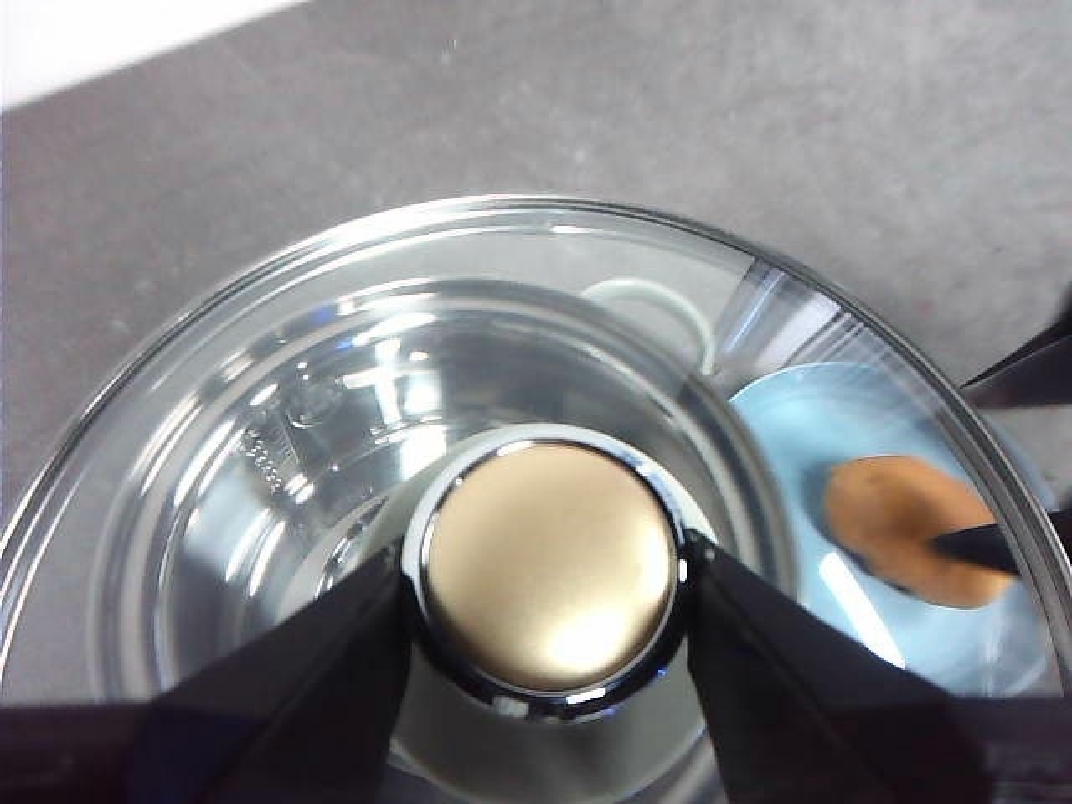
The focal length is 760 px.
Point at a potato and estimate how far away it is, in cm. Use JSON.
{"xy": [905, 523], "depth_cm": 38.6}
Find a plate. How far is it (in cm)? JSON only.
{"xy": [788, 421], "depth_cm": 45.9}
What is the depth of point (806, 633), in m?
0.093
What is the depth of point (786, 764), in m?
0.086
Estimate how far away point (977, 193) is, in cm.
58.3
